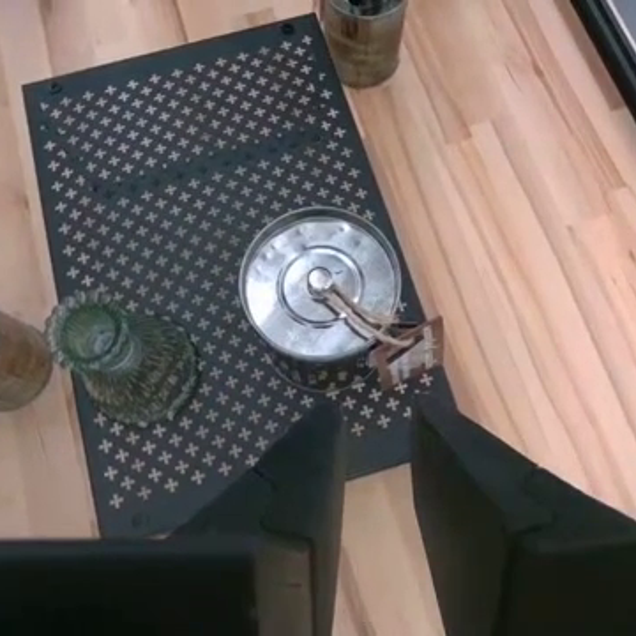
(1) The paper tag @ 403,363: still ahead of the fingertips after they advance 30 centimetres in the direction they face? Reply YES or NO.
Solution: NO
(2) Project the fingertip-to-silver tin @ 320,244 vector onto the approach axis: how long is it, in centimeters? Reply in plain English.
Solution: Measured along the approach axis, the fingertips are short of the silver tin @ 320,244 by 17.5 centimetres.
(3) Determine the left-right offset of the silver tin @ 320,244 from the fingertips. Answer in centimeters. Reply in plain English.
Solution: I need to move sideways to line up with the silver tin @ 320,244, and the move is 1.3 centimetres left.
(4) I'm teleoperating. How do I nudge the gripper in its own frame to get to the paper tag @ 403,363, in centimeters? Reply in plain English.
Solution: The fingertips will meet the paper tag @ 403,363 after a gripper-frame move of 2.7 centimetres right, 5.9 centimetres down and 15.4 centimetres forward.
